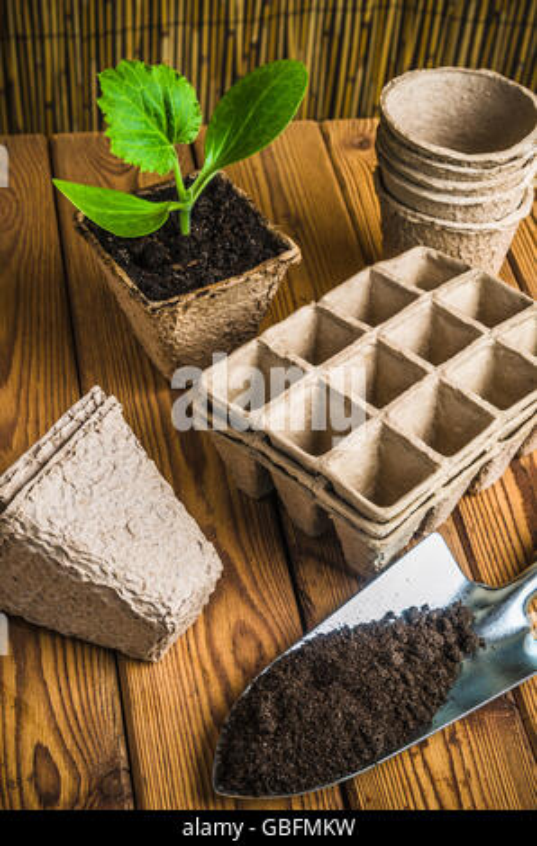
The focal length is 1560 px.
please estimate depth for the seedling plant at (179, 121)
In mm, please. 670 millimetres
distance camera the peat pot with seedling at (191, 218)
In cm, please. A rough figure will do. 71 centimetres
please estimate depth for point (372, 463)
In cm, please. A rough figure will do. 64 centimetres
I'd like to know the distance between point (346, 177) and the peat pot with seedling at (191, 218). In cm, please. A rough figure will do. 14 centimetres
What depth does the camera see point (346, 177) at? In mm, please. 819 millimetres
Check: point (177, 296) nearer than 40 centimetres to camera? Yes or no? no
